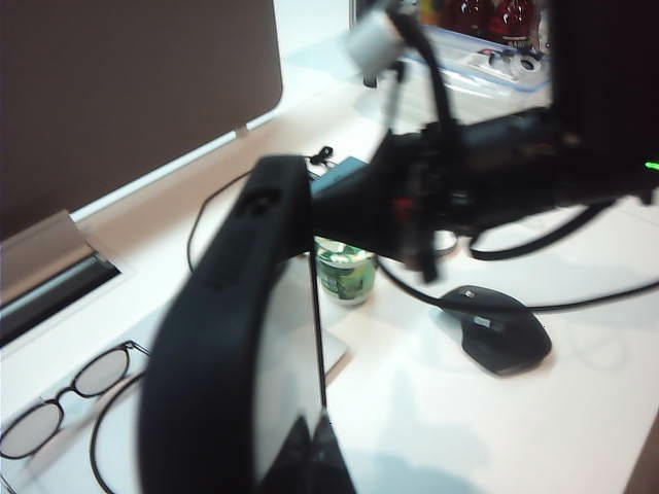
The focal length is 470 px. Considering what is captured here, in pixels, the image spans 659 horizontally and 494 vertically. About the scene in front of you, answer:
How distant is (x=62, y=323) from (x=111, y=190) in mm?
216

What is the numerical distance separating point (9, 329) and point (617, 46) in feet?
2.07

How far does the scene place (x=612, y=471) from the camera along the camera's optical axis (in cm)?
40.8

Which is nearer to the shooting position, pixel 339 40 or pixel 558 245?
pixel 558 245

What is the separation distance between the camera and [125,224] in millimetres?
669

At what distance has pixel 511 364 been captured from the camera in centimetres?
47.3

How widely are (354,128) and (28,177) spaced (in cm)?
50.5

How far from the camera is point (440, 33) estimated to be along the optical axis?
844 millimetres

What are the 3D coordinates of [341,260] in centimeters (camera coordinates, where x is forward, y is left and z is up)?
(47.3, -0.3, -1.3)

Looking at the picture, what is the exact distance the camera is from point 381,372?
0.48 meters

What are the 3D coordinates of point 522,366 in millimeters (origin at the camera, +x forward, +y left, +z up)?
(472, -185, -120)

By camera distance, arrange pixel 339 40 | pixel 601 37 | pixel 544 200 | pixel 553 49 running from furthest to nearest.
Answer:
1. pixel 339 40
2. pixel 544 200
3. pixel 553 49
4. pixel 601 37

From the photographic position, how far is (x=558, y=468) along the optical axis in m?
0.41

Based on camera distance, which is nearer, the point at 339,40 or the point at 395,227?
the point at 395,227

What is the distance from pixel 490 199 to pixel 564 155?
39 mm

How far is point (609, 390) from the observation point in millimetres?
463

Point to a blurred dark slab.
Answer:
(221, 341)

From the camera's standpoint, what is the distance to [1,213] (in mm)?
577
